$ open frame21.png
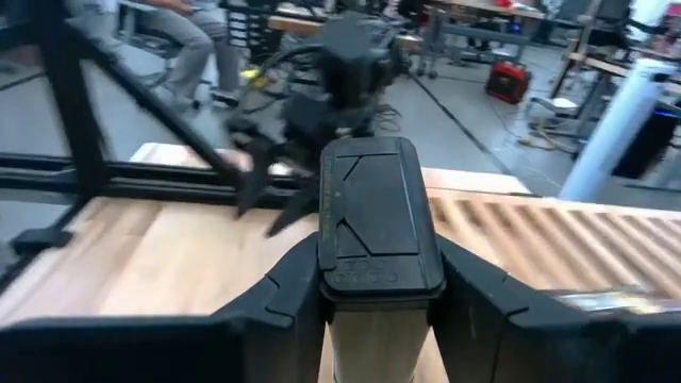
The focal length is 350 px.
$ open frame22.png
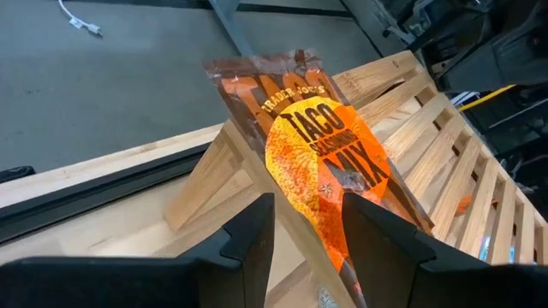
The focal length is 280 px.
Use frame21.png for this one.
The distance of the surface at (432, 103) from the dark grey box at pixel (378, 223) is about 3.8m.
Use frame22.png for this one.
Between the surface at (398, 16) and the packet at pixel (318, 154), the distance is 3.5m.
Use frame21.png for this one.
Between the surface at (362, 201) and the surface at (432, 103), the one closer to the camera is the surface at (362, 201).
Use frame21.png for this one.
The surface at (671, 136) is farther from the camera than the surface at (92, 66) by 2.2m.
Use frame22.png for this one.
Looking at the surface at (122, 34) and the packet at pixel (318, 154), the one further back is the surface at (122, 34).
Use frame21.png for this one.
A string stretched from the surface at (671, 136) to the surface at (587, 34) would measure 1.1m.
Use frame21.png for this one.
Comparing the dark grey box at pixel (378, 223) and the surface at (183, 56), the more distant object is the surface at (183, 56).
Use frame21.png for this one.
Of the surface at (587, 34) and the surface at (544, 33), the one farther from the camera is the surface at (544, 33).
